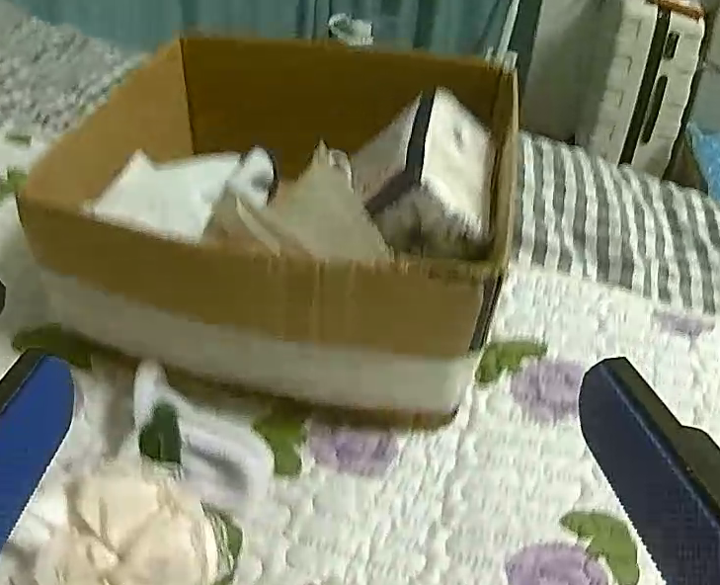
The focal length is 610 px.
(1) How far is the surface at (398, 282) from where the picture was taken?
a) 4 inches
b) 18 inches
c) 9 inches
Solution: c)
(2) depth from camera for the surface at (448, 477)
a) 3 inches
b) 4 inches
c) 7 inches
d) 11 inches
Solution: d)
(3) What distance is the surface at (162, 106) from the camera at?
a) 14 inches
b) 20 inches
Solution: a)
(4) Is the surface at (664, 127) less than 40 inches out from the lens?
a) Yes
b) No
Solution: b)
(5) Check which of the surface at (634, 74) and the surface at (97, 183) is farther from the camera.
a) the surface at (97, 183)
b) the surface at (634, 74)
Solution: b)
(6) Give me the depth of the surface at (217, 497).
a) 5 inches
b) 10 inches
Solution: b)
